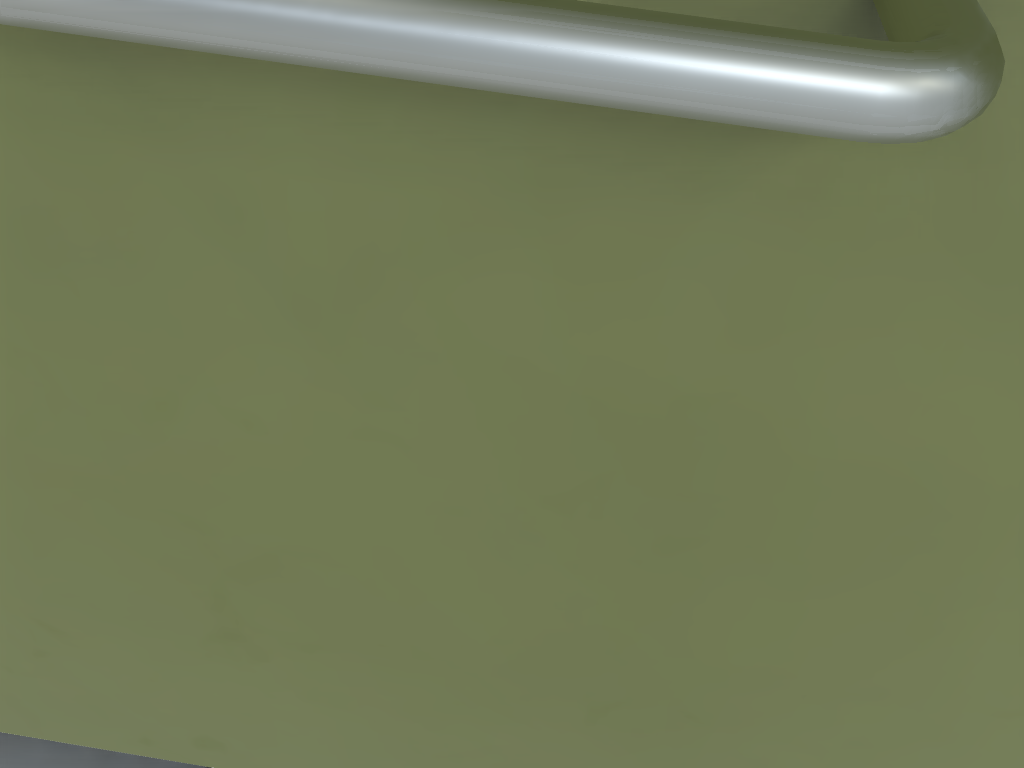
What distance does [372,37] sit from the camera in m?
0.106

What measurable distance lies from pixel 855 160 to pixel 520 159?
53 millimetres

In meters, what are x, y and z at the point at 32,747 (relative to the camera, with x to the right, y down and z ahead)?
(-0.225, 0.171, 0.455)

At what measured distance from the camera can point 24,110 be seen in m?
0.166

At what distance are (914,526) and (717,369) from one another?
0.200 ft

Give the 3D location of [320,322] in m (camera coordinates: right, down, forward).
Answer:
(-0.037, -0.012, 0.189)

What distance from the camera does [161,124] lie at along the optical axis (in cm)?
16.4

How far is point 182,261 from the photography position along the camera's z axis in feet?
0.602

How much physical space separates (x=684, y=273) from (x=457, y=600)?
11.4 cm

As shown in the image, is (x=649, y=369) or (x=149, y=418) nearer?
(x=649, y=369)

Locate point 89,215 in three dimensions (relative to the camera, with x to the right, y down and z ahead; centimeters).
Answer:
(-7.8, -3.1, 17.9)

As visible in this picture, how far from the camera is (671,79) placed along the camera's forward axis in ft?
0.343

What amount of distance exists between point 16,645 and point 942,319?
27.0cm

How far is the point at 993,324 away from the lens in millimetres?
169

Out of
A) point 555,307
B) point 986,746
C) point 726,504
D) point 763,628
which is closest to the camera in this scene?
point 555,307

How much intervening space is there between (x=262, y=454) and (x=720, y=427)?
0.101 m

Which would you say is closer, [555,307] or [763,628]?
[555,307]

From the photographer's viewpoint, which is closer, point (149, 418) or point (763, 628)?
point (149, 418)

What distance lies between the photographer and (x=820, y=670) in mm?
245

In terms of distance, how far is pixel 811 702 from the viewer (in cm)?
25.5

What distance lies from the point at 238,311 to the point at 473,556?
0.272 feet

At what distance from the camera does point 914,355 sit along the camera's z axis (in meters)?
0.176

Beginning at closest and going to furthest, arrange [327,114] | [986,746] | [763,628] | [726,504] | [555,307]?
[327,114]
[555,307]
[726,504]
[763,628]
[986,746]
